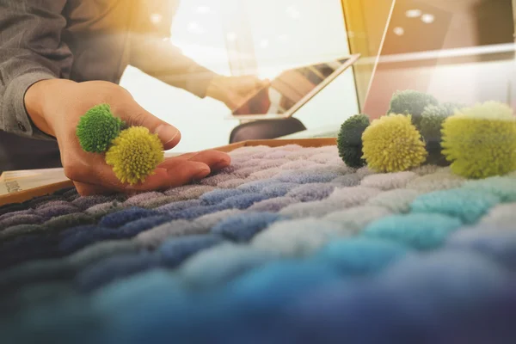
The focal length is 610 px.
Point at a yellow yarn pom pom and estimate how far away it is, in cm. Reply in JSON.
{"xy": [393, 144], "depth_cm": 50.1}
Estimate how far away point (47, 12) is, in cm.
67.9
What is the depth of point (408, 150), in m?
0.498
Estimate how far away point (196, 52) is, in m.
0.692
